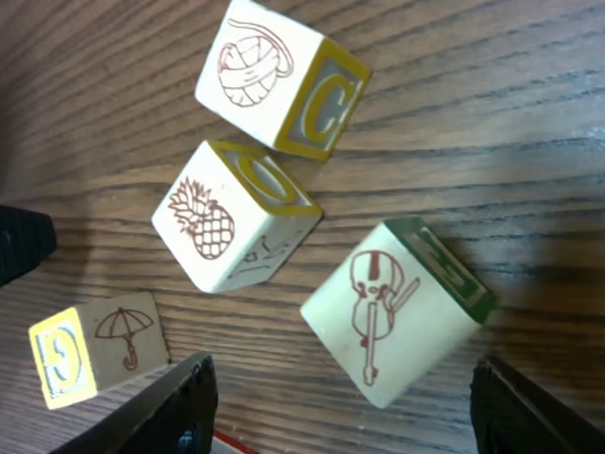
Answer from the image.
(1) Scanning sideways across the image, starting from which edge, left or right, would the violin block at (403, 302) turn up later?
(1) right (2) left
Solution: 2
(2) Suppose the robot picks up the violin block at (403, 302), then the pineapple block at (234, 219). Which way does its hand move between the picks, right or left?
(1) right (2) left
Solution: 2
